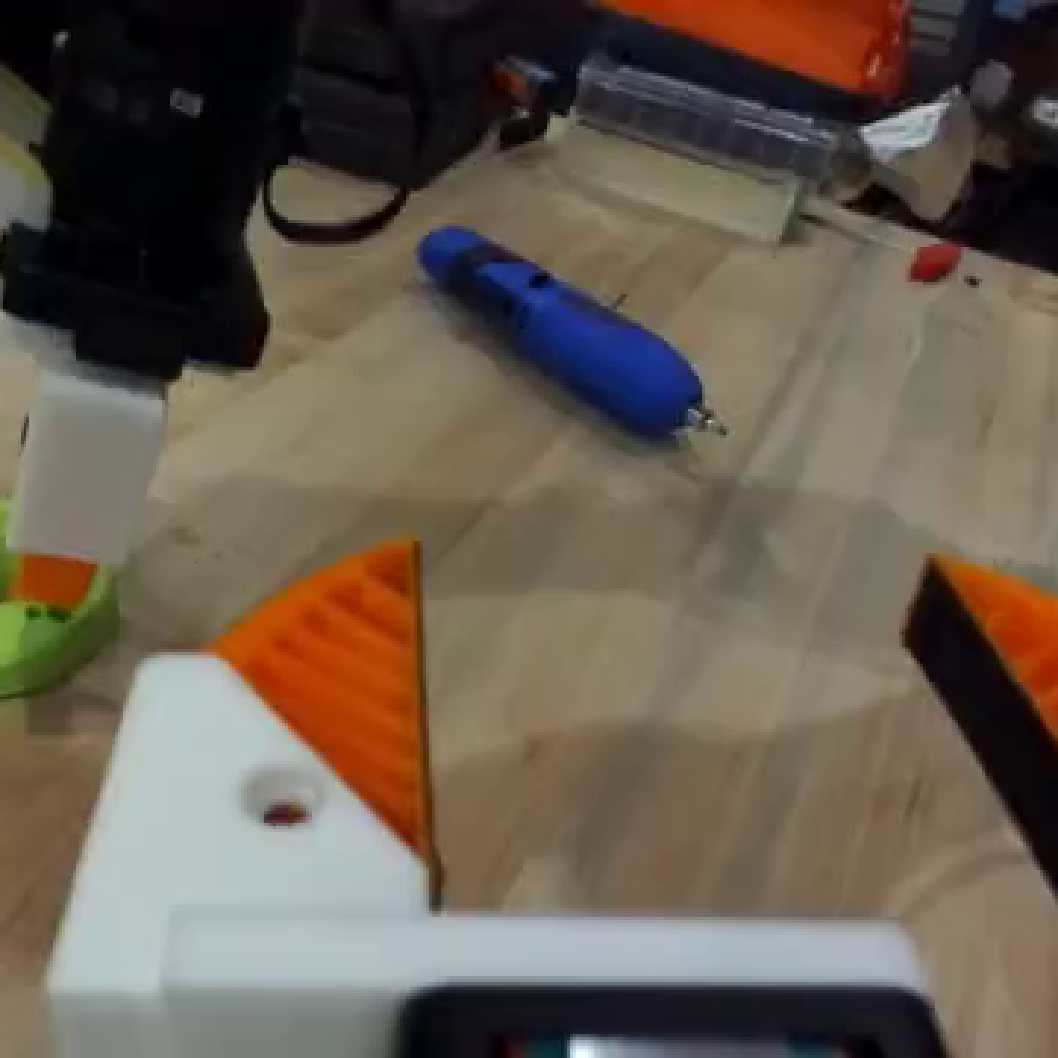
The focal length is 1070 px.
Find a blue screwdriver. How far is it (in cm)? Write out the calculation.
Location: (621, 368)
Edge pixels: (550, 371), (596, 302)
Span in the image = √((596 - 550)² + (371 - 302)²) = 83 px
Physical span ≈ 4.3 cm
Distance from the camera = focal length × physical span / span in the image = 1070 × 4.3 / 83 = 55.4 cm
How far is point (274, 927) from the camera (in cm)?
10.3
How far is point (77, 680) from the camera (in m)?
0.366
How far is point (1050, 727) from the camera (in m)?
0.151
